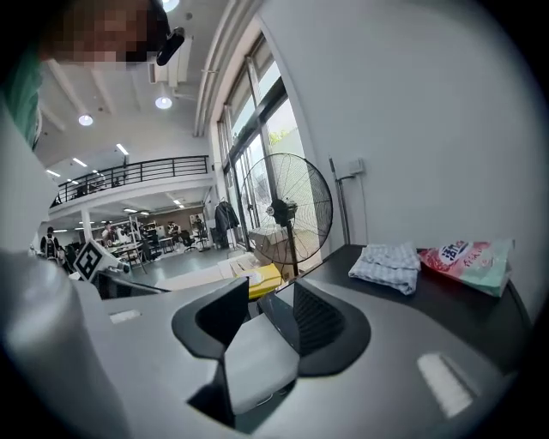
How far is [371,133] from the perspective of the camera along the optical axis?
53.7 cm

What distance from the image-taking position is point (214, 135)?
367.7 centimetres

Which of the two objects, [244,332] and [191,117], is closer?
[244,332]

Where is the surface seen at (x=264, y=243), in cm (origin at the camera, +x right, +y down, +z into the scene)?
(-7.7, 31.5, 132.4)

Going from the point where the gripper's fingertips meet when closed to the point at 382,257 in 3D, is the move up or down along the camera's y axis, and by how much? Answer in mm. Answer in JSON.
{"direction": "down", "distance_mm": 76}

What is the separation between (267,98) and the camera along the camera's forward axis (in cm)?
148.8

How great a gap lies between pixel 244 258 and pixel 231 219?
162.4 cm

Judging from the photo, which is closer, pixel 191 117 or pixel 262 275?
pixel 262 275

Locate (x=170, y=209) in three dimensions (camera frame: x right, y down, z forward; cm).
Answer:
(-467.0, -18.5, 507.0)

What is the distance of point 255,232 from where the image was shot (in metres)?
1.501

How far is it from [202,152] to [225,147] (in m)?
1.478

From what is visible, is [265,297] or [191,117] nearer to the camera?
[265,297]

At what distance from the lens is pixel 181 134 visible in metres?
3.813

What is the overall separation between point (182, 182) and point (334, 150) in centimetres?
489.9

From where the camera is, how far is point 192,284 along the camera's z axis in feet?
6.430

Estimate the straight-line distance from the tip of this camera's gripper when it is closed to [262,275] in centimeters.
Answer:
97.2

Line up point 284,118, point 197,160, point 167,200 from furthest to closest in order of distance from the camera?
1. point 167,200
2. point 197,160
3. point 284,118

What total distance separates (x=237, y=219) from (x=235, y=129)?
2277 mm

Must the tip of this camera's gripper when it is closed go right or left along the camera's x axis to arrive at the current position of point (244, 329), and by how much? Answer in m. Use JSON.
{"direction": "left", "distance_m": 0.052}

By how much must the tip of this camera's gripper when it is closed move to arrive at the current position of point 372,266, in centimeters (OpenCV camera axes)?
(28.3, 9.1, 18.3)

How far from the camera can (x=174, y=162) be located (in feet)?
12.571

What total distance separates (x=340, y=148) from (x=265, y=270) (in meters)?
1.077

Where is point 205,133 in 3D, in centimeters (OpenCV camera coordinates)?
(-255.5, -308.9, 419.9)

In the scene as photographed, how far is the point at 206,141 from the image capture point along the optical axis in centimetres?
435.2

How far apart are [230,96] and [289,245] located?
4077mm

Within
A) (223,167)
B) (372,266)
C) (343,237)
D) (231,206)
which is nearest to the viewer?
(372,266)

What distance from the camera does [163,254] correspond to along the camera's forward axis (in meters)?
4.345
